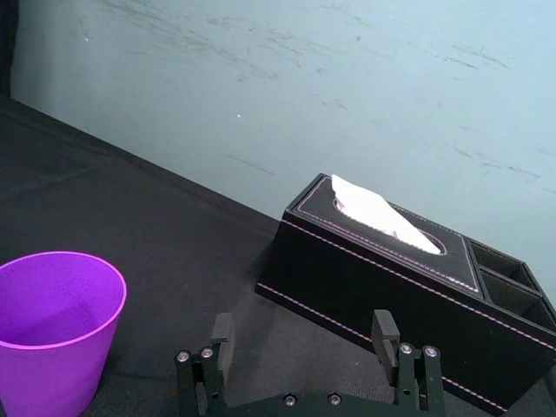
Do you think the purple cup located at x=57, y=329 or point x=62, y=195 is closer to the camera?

The purple cup located at x=57, y=329 is nearer.

